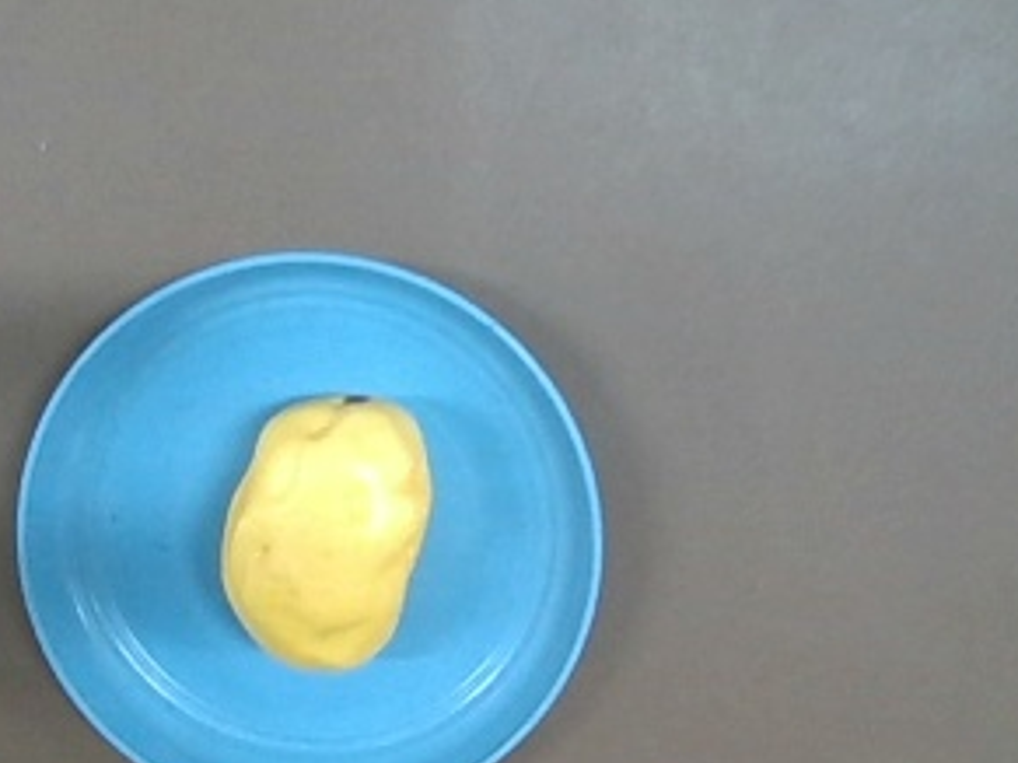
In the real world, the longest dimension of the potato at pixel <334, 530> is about 8.8 cm.
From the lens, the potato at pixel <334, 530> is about 42.4 cm away.
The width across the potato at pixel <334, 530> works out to 6.2 cm.
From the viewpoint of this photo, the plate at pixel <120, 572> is 47.5 cm away.
